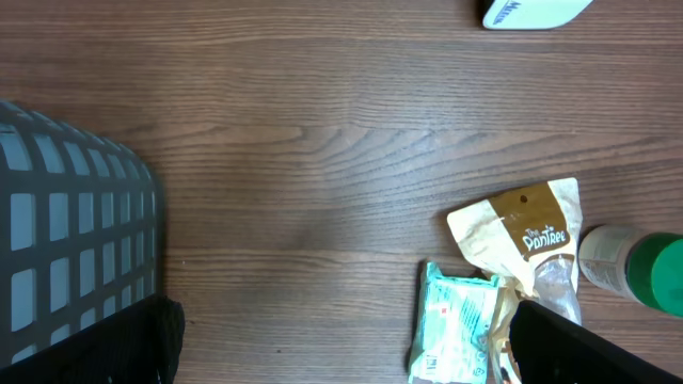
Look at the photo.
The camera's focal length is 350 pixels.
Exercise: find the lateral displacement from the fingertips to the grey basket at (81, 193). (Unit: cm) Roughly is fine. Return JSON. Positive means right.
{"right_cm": -15}
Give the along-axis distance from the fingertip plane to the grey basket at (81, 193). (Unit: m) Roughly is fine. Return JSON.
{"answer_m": 0.11}
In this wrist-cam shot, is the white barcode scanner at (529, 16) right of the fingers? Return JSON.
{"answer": true}
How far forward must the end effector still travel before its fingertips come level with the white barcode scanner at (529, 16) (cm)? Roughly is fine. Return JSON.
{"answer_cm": 29}
